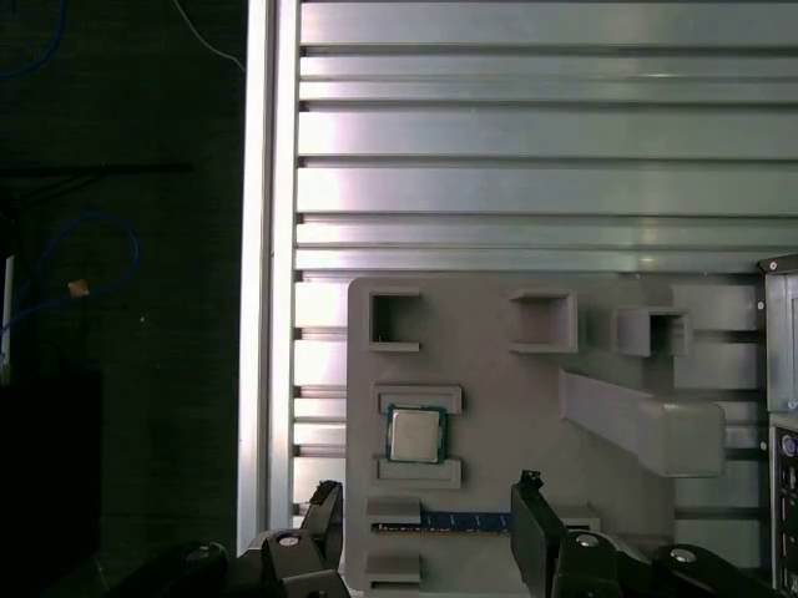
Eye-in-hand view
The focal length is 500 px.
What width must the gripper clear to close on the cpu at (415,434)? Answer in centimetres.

3.7

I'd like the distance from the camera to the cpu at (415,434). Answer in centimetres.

31.5

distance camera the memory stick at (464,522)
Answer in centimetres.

31.2

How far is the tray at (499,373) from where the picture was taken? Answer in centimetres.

33.0

